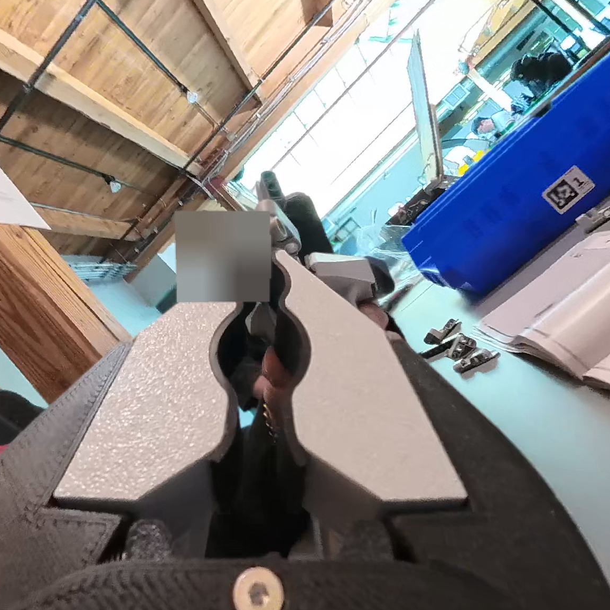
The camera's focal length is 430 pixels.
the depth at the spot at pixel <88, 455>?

About 6.6 cm.

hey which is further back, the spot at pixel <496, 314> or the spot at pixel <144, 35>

The spot at pixel <144, 35>.

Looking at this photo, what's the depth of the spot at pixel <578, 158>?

About 46.0 cm.

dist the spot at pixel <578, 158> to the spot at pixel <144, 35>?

About 393.9 cm.

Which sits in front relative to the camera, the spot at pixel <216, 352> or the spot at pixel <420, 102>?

The spot at pixel <216, 352>.

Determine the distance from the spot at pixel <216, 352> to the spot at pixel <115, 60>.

About 413.5 cm.

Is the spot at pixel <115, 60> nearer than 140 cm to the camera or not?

No.

